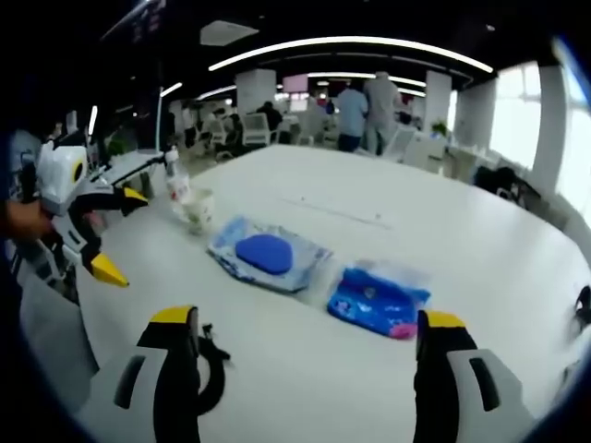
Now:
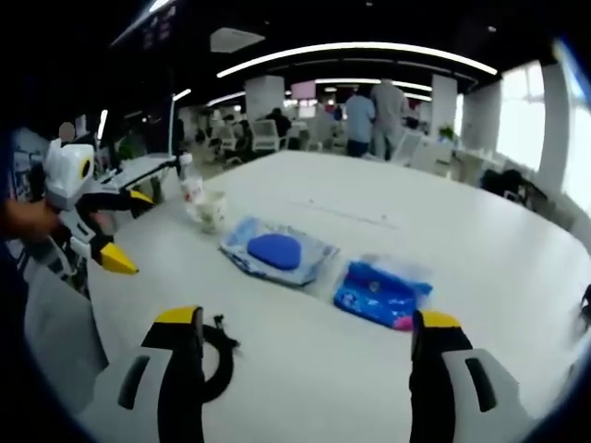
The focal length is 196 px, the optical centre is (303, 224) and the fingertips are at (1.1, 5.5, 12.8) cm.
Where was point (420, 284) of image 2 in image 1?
[418, 291]
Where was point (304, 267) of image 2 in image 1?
[295, 271]
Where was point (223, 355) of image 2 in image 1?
[213, 368]
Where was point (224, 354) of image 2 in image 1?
[215, 367]
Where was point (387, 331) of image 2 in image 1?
[383, 340]
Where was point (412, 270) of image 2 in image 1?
[409, 276]
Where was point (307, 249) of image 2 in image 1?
[298, 252]
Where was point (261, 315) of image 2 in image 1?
[252, 323]
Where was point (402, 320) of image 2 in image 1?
[398, 328]
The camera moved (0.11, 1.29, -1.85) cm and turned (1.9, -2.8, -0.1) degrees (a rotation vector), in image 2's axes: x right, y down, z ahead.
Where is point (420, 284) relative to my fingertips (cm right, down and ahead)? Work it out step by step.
Same point in image 1: (418, 291)
Lens distortion: significant, but it mostly cancels in the depth
With the camera's turn undone = (418, 291) rotated by (-1.9, 2.8, 0.1) degrees = (433, 301)
Disparity in y = 301 − 284 = 17 px
Pixels from centre = 301 − 224 = 77 px
Depth = (focal length × move down − pixels from centre × move ahead) / disparity = (196 × 1.29 − 77 × (-1.85)) / 17 = (252.84 − (-142.45)) / 17 = 395.29 / 17 = 23.3 cm
Right of the camera ≈ 16.6 cm
Down from the camera ≈ 8.5 cm
Offset = (right, down, depth) − fingertips = (16.6, 8.5, 23.3) − (1.1, 5.5, 12.8) = (15.5, 3.0, 10.5) cm
Is that point where the fingertips would close? no
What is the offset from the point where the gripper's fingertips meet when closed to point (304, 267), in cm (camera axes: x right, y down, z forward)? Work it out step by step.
Same point in image 1: (295, 271)
Lens distortion: small
With the camera's turn undone = (295, 271) rotated by (-1.9, 2.8, 0.1) degrees = (304, 278)
Disparity in y = 278 − 267 = 11 px
Pixels from centre = 278 − 224 = 54 px
Depth = (focal length × move down − pixels from centre × move ahead) / disparity = (196 × 1.29 − 54 × (-1.85)) / 11 = (252.84 − (-99.9)) / 11 = 352.74 / 11 = 32.1 cm
Right of the camera = (x − centre x) × depth / focal length = (304 − 303) × 32.1 / 196 = 0.2 cm
Down from the camera = (y − centre y) × depth / focal length = (267 − 224) × 32.1 / 196 = 7.0 cm
Offset = (right, down, depth) − fingertips = (0.2, 7.0, 32.1) − (1.1, 5.5, 12.8) = (-0.9, 1.5, 19.3) cm
Is that point where the fingertips would close? no
